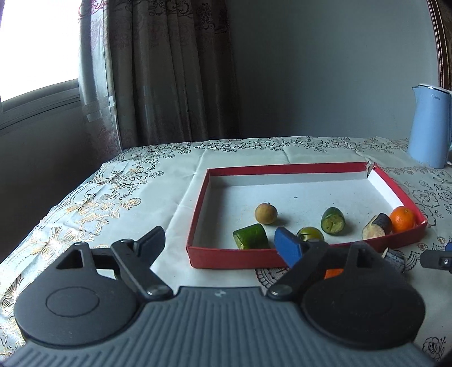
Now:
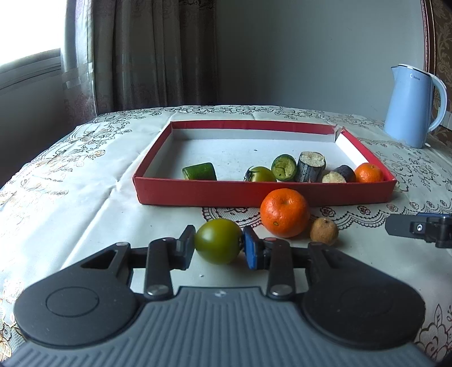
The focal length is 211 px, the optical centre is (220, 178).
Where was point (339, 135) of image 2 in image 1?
[371, 171]
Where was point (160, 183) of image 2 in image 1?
[216, 252]
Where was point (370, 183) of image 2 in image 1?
[405, 231]
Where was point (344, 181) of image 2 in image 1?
[383, 233]
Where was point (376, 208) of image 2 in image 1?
[409, 250]
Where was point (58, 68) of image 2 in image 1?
[77, 100]
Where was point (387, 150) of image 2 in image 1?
[414, 177]
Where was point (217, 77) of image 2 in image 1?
[237, 102]
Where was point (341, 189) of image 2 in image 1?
[381, 241]
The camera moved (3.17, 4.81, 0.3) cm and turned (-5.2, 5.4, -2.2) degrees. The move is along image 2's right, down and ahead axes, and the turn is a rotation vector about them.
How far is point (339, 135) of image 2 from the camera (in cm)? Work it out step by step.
Same point in image 1: (371, 171)
Lens distortion: too large to triangulate
Depth by eye ≈ 34.8 cm
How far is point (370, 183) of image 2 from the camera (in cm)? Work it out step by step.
Same point in image 1: (405, 231)
Lens distortion: too large to triangulate
Depth by eye ≈ 19.1 cm
